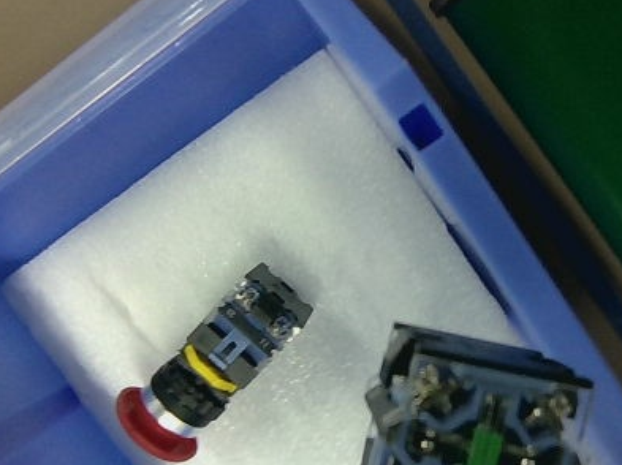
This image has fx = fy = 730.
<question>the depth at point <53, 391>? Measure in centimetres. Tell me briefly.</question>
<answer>Approximately 31.6 cm.</answer>
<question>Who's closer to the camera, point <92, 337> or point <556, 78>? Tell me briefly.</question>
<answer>Point <556, 78> is closest.</answer>
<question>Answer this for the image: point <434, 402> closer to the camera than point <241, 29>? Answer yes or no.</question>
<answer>yes</answer>
